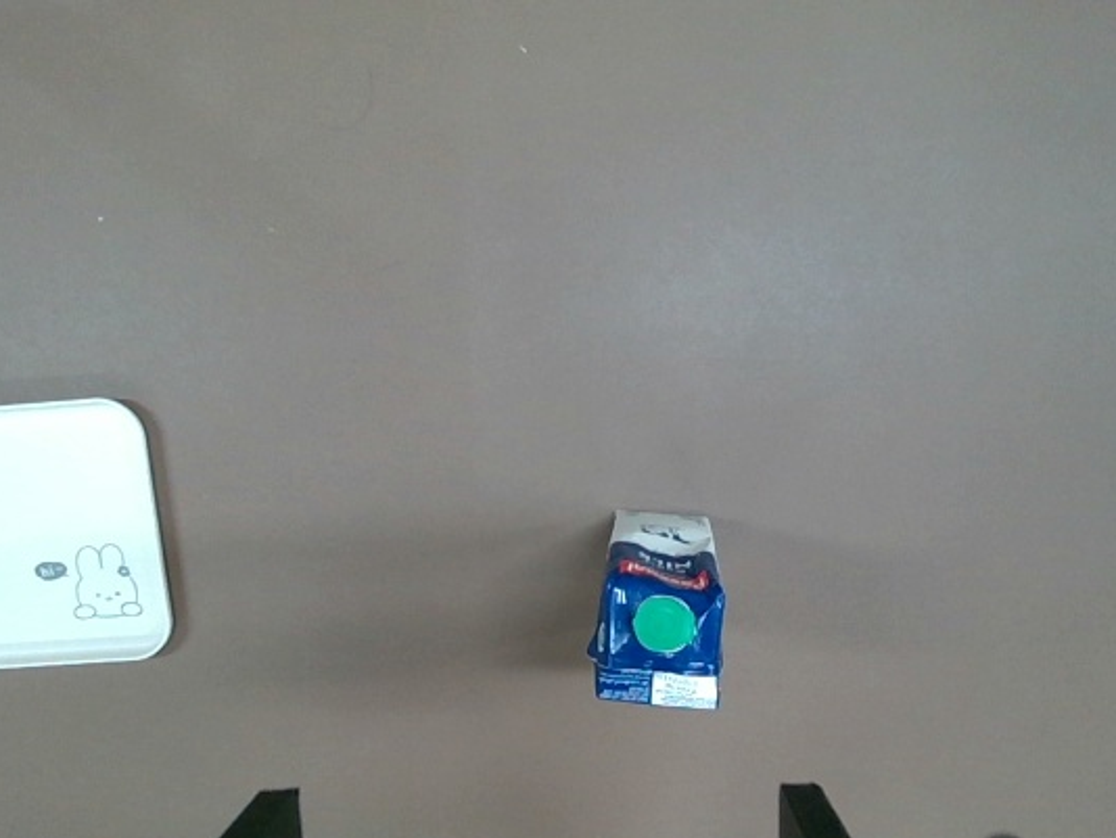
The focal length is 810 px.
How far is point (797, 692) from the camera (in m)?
0.673
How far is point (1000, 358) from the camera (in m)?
0.628
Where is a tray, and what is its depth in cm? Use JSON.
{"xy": [26, 533], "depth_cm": 67.2}
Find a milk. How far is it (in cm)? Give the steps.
Location: (659, 611)
Edge pixels: (601, 605), (722, 613)
Span in the image = sqrt((722 - 601)^2 + (613 - 605)^2) = 121 px
Actual span ≈ 7.0 cm
Distance from the camera = focal length * actual span / span in the image = 810 * 7.0 / 121 = 46.9 cm
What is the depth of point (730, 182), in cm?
61.6
